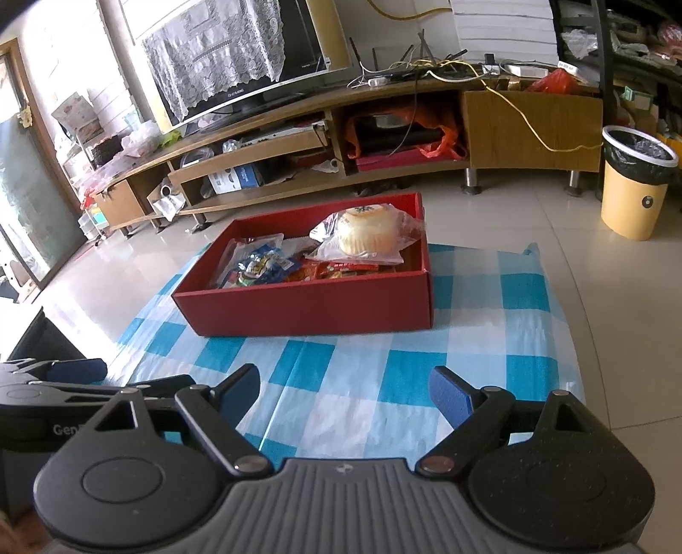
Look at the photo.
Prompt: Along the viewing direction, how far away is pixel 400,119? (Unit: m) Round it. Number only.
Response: 0.88

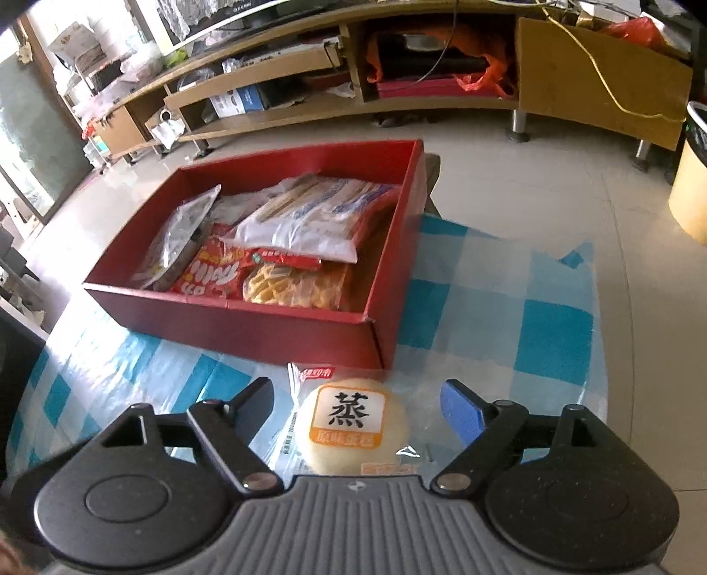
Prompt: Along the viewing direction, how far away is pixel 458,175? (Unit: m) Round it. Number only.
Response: 0.69

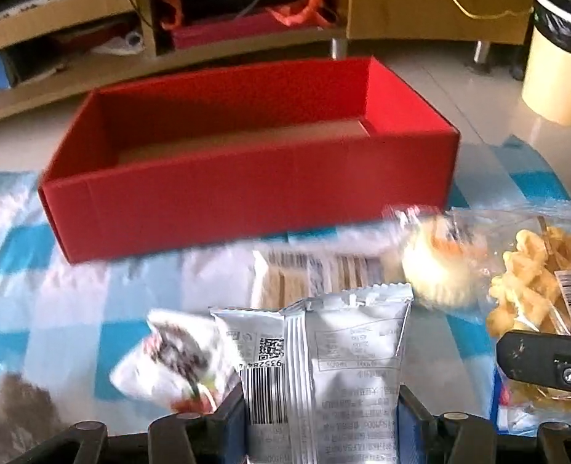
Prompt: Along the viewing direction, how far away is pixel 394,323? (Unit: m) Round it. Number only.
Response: 0.12

